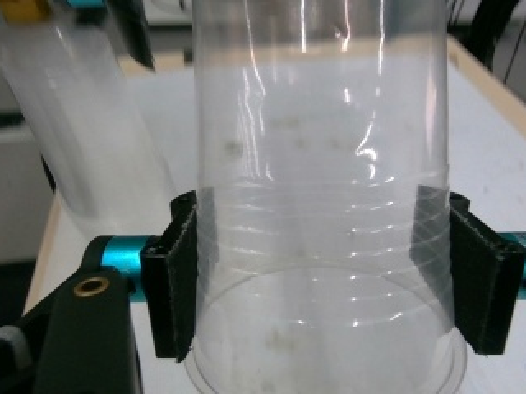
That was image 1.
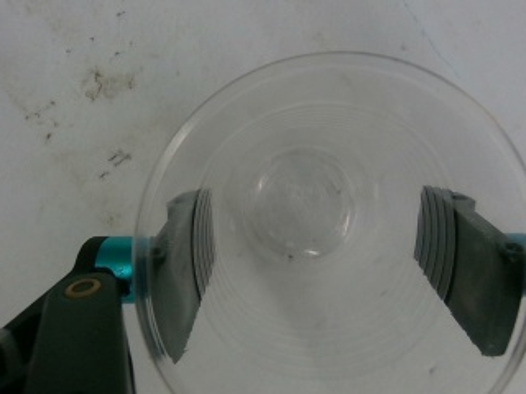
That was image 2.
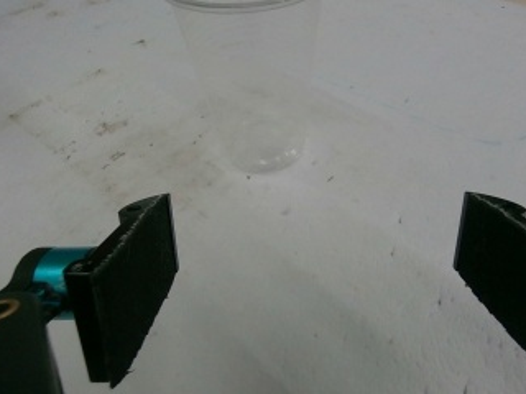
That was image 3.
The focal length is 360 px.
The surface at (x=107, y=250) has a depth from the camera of 7 centimeters.
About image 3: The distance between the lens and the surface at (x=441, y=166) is 19 centimeters.
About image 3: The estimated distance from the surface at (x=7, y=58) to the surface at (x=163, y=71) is 14 centimeters.
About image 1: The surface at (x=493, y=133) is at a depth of 41 centimeters.
